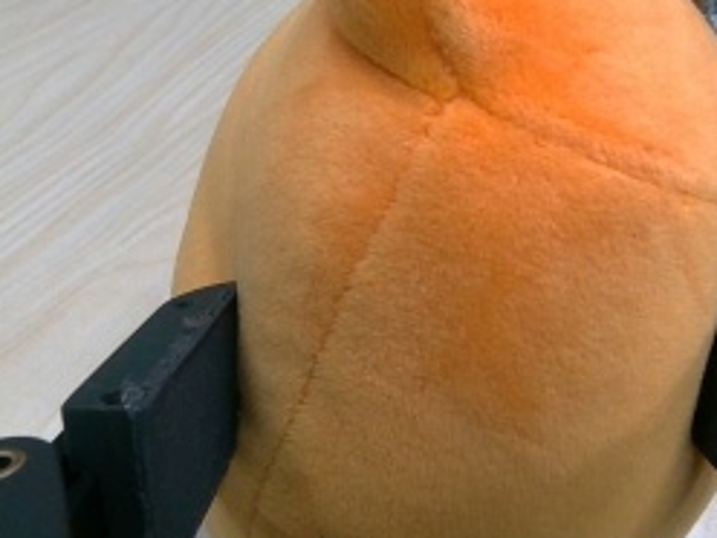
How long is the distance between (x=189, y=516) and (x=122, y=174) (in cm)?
20.9

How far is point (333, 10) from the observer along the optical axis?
75 mm

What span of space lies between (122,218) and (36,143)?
0.069 metres

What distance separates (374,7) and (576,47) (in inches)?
0.88

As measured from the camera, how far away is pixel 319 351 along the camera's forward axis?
2.99 inches

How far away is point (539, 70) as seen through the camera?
0.216ft

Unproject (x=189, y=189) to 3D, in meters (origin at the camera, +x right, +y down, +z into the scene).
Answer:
(-0.065, -0.031, 0.252)

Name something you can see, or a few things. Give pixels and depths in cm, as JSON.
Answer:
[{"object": "toy", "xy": [475, 296], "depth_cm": 6.9}]

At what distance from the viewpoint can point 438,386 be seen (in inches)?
2.83

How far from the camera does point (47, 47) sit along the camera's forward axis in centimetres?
33.5

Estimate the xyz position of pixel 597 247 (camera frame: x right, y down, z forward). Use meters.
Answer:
(0.026, -0.002, 0.066)

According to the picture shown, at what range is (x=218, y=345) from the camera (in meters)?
0.081

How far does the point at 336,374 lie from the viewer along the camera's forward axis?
75 mm

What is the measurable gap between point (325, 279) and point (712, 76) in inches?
2.00

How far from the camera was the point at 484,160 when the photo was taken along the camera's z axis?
2.64 inches
